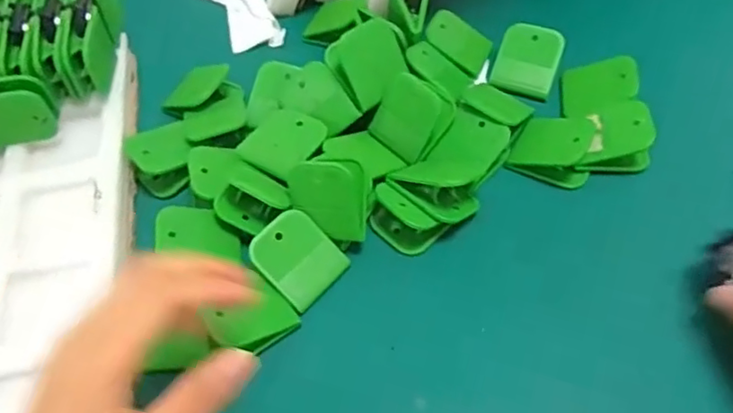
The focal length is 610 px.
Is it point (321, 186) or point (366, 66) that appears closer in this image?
point (321, 186)

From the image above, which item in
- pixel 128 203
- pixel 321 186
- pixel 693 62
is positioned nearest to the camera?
pixel 321 186

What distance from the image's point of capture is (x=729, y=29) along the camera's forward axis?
0.565m

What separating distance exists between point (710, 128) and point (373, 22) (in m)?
0.377

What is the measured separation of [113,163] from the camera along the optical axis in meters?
0.429

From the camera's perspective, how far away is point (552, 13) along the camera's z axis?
2.056 feet

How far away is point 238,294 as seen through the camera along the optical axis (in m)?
0.284

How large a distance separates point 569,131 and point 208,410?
310 millimetres

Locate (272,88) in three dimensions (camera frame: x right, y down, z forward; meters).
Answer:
(-0.072, -0.090, 0.463)

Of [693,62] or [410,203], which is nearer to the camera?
[410,203]

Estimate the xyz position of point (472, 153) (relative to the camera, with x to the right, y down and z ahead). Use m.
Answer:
(0.075, -0.038, 0.429)

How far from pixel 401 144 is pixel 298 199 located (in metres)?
0.090

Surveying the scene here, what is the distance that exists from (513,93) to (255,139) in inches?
8.04

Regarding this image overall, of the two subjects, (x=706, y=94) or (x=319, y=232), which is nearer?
(x=319, y=232)

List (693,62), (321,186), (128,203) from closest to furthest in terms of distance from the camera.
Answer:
1. (321,186)
2. (128,203)
3. (693,62)

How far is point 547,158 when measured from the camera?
43.1 centimetres

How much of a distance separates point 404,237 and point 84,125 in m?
0.255

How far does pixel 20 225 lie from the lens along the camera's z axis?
40.4cm

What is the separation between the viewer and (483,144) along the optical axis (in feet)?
1.406

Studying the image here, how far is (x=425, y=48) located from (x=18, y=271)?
12.80 inches

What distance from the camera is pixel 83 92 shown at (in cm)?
45.6

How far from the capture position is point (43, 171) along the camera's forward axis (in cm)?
42.9

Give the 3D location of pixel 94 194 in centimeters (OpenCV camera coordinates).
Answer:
(-18.5, -0.8, 41.2)
